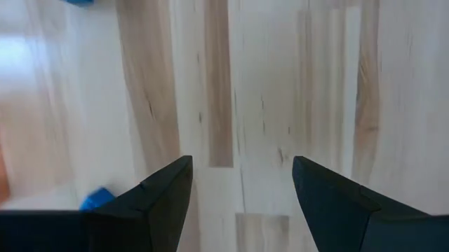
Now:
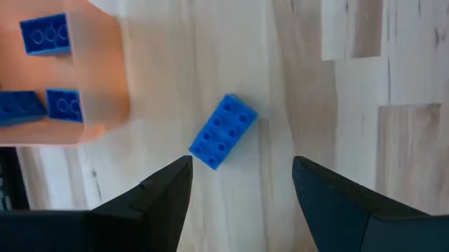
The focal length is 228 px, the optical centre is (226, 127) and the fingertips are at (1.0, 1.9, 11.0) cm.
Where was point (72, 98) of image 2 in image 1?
out of view
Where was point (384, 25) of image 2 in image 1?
[235, 140]
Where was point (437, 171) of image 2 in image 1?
out of view
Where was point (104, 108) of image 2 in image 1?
out of view
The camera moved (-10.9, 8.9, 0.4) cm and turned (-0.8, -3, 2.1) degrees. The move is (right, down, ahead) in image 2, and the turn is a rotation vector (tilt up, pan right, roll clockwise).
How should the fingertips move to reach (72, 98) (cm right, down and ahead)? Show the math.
Match in image 1: out of view, so can't triangulate
Depth ≈ 22.8 cm
Right of the camera = (x − centre x) × depth / focal length = (72 − 226) × 22.8 / 228 = -15.4 cm
Down from the camera = (y − centre y) × depth / focal length = (98 − 127) × 22.8 / 228 = -2.9 cm
Offset = (right, down, depth) − fingertips = (-15.4, -2.9, 22.8) − (1.0, 1.9, 11.0) = (-16.4, -4.8, 11.8) cm
Between the fingers? no
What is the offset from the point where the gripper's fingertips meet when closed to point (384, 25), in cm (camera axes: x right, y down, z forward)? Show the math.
Match in image 1: (235, 140)
Lens distortion: small
With the camera's turn undone = (235, 140) rotated by (0.8, 3, -2.1) degrees = (247, 136)
Shift in x = 247 − 384 = -137 px
Pixels from centre = 247 − 226 = 21 px
Depth = (focal length × move right − pixels from centre × move ahead) / shift = (228 × (-10.9) − 21 × 0.4) / (-137) = (-2485.2 − 8.4) / (-137) = -2493.6 / (-137) = 18.2 cm
Right of the camera ≈ 12.9 cm
Down from the camera ≈ -8.3 cm
Offset = (right, down, depth) − fingertips = (12.9, -8.3, 18.2) − (1.0, 1.9, 11.0) = (11.9, -10.2, 7.2) cm
Between the fingers? no
